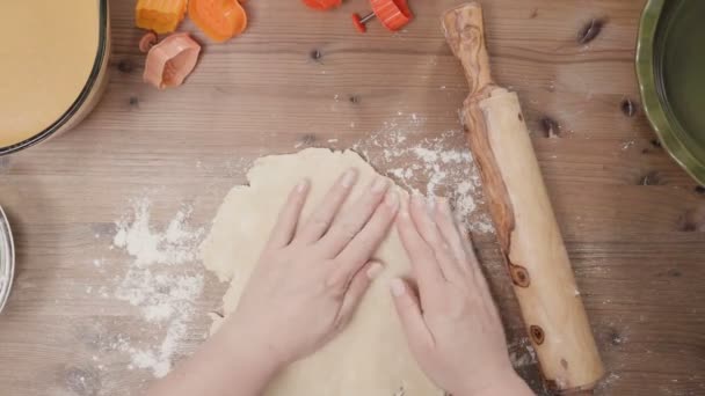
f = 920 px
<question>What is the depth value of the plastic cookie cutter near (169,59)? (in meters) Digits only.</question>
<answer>0.784</answer>
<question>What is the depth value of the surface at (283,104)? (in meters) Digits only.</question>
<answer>0.799</answer>
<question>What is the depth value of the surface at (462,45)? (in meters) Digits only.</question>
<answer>0.759</answer>
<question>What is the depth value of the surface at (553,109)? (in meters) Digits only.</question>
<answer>0.793</answer>
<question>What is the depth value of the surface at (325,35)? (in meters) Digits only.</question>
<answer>0.799</answer>
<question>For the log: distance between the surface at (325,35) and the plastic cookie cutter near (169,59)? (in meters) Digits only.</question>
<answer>0.135</answer>
